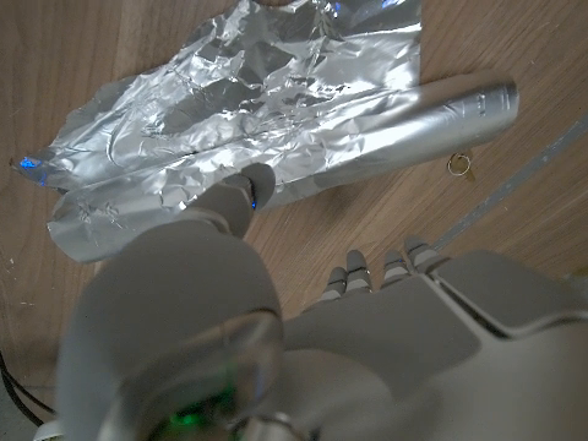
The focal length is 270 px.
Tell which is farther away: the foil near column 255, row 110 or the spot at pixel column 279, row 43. foil near column 255, row 110
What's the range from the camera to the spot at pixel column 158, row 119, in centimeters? 21.0
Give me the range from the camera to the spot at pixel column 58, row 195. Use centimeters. 26.0
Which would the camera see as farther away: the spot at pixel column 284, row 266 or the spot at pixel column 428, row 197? spot at pixel column 284, row 266
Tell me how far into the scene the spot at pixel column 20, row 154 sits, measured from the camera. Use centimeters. 23.2
